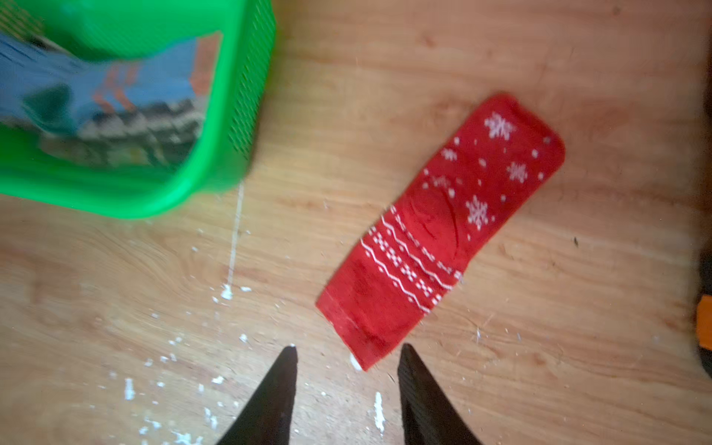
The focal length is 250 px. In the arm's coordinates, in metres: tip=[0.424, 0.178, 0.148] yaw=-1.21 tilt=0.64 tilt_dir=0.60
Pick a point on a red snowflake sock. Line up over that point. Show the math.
Red snowflake sock: at (438, 231)
Going straight down, the gripper lands at: (374, 304)
Error right in the image ≈ 0.055 m
Error up in the image ≈ 0.058 m
Image right, in the arm's axes = (cos(yaw), sin(yaw)) = (cos(-1.21), sin(-1.21)) = (0.353, -0.936)
Image up, in the arm's axes = (-sin(yaw), cos(yaw)) = (0.936, 0.353)
Move = error right · image right + error up · image up = 0.055 · (0.353, -0.936) + 0.058 · (0.936, 0.353) = (0.074, -0.031) m
New position = tip + move = (0.424, 0.178) + (0.074, -0.031) = (0.498, 0.147) m
Distance to move = √(0.074² + (-0.031)²) = 0.080 m
Lined up already (within 0.02 m)? 0.080 ≥ 0.02, so no
